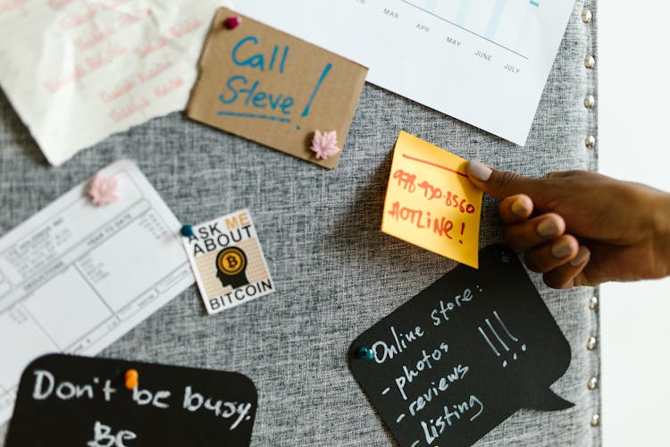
**Question:** open gripper how much for the orange sticky note located at (431, 201)? (in inches)
**Answer:** The breadth of the orange sticky note located at (431, 201) is about 2.7 inches.

**Question:** How long is it, the orange sticky note located at (431, 201)? (in inches)
**Answer:** Taking its longest dimension, the orange sticky note located at (431, 201) measures about 4.2 inches.

**Question:** What depth does the camera see the orange sticky note located at (431, 201) at? (in inches)
**Answer:** The orange sticky note located at (431, 201) sits 20.4 inches from the camera.

